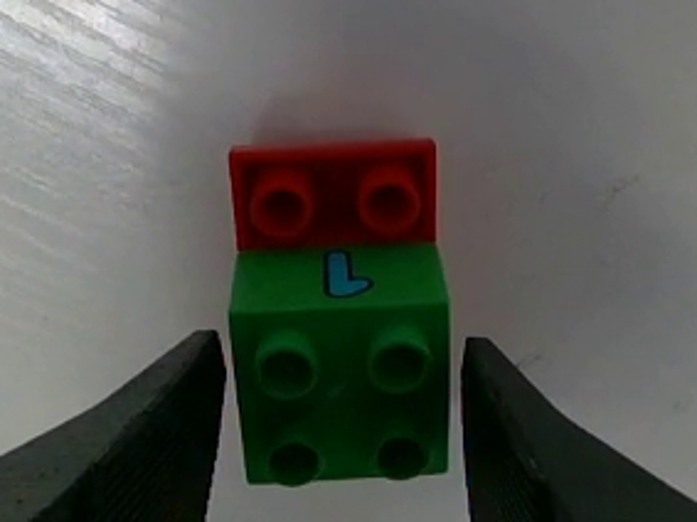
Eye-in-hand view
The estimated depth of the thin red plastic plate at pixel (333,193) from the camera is 0.148 m.
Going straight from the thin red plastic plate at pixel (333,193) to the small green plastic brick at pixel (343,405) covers 0.032 m.
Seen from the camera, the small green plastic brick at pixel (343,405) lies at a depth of 0.143 m.
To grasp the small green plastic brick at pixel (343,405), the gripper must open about 0.031 m.
